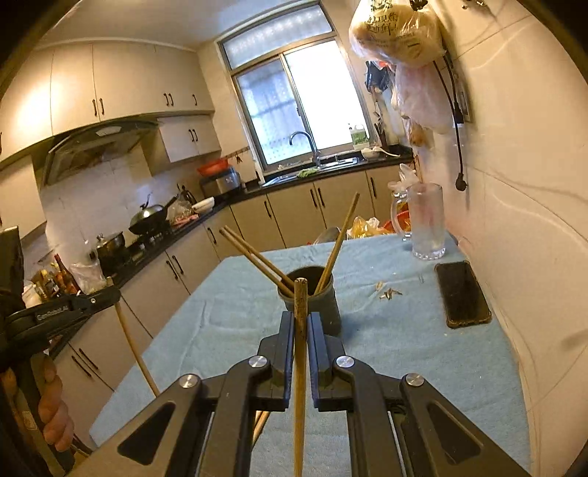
distance from camera to the point at column 394, row 236, in cm?
roughly 55.8 cm
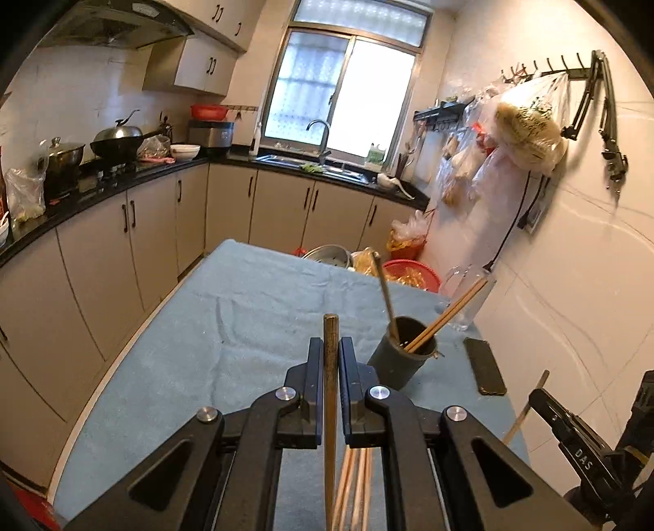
distance from camera to the point at column 529, row 386, in cm?
roughly 42.7 cm
